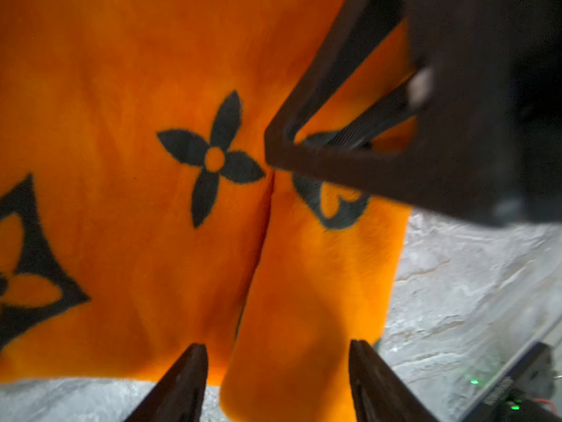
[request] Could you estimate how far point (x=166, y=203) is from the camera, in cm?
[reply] 10.6 cm
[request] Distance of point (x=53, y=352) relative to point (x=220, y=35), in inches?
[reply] 5.8 in
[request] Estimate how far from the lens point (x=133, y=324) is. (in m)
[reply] 0.106 m
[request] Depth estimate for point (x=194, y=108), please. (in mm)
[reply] 108 mm
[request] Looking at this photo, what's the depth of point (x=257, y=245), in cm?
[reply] 12.0 cm
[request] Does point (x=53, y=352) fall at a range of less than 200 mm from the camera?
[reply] Yes
